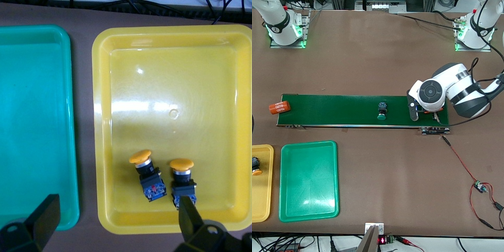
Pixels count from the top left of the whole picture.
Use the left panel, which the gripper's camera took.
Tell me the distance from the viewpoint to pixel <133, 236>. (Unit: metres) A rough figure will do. Roughly 0.36m.
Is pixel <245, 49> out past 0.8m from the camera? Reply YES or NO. NO
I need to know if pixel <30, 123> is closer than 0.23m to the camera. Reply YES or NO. NO
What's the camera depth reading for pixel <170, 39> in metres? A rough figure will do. It's about 0.32m away.
